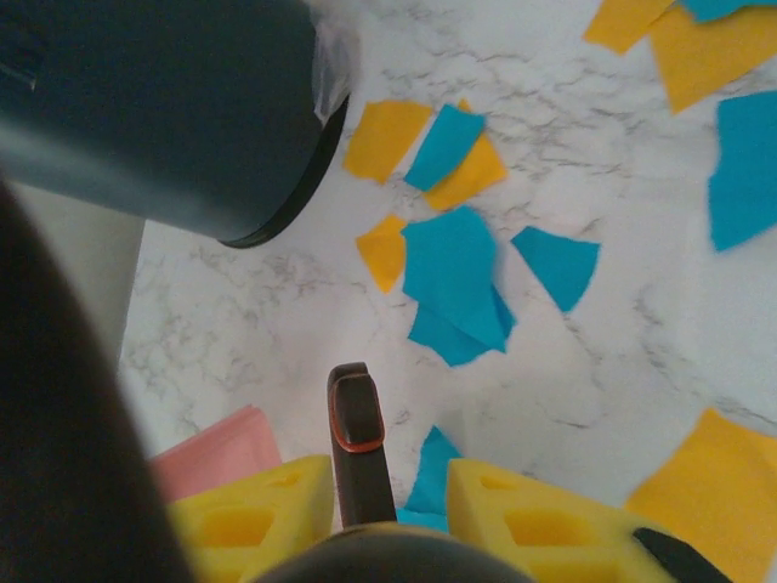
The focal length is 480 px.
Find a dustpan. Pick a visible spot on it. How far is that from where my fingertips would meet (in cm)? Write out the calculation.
Where the fingertips would meet: at (391, 480), depth ~ 9.3 cm
Dustpan: at (213, 459), depth ~ 27.5 cm
Forward = object depth - fingertip depth = 27.5 - 9.3 = 18.2 cm
Right of the fingertips ~ -10.2 cm
Down from the fingertips ~ 5.9 cm
Straight-line distance = sqrt(forward**2 + right**2 + down**2) = sqrt(18.2**2 + (-10.2)**2 + 5.9**2) = 21.7 cm
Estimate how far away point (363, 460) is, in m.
0.152
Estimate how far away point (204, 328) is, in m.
0.474
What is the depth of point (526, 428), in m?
0.245
